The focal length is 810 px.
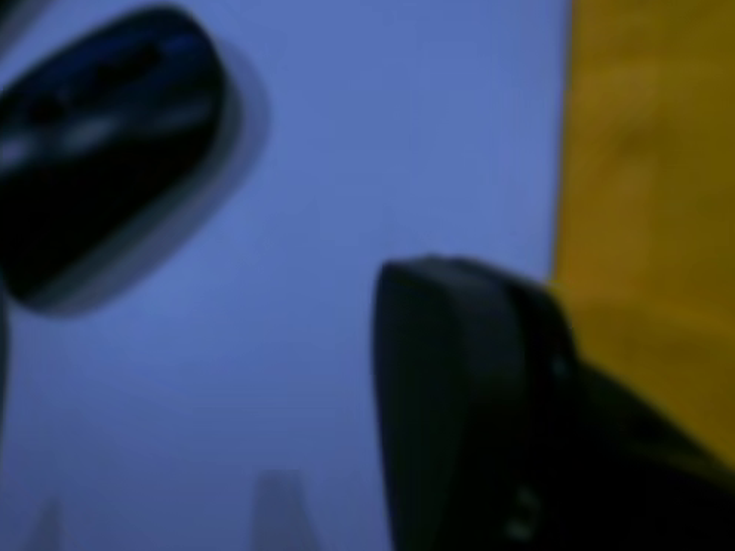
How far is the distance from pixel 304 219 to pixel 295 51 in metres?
0.058

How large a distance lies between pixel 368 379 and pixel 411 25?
10.5 centimetres

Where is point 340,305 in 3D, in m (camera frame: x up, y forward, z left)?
(-0.009, 0.228, 0.009)

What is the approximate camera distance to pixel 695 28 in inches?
8.49

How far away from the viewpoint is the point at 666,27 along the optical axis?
0.715ft

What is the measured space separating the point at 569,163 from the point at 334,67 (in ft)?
0.260

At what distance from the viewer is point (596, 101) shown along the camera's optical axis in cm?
21.8

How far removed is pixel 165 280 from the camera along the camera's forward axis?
0.827 ft

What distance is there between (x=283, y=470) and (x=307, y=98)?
11.3cm

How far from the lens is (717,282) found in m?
0.195

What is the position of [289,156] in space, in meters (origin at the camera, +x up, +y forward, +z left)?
(0.036, 0.249, 0.025)

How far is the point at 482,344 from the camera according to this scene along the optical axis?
85 millimetres

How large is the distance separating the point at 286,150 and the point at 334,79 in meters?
0.025

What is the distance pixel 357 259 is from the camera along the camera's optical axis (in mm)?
230

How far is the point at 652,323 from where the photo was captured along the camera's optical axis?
19.7 cm

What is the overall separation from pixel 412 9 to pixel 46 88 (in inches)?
4.57

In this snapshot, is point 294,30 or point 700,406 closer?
point 700,406

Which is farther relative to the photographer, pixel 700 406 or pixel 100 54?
pixel 100 54

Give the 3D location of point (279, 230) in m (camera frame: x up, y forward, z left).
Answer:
(0.013, 0.243, 0.027)

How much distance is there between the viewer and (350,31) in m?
0.255

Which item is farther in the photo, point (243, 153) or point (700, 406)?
point (243, 153)
